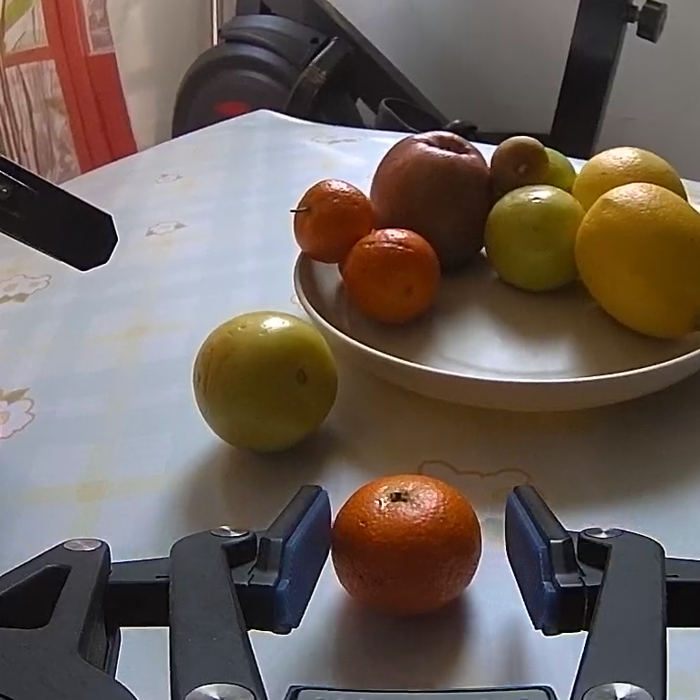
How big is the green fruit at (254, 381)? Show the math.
Real size ≈ 4.6 cm
Endpoints: (193, 381), (336, 381)
Size in pixels = 336 − 193 = 143 px
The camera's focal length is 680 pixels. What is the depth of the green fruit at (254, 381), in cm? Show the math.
Distance from the camera = focal length × real size ÷ size in pixels = 680 × 4.6 ÷ 143 = 21.9 cm
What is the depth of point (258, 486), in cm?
21.0
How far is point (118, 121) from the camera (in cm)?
87.2
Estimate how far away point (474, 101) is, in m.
1.191
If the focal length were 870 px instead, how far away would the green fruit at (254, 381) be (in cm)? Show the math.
Distance from the camera = focal length × real size ÷ size in pixels = 870 × 4.6 ÷ 143 = 28.0 cm
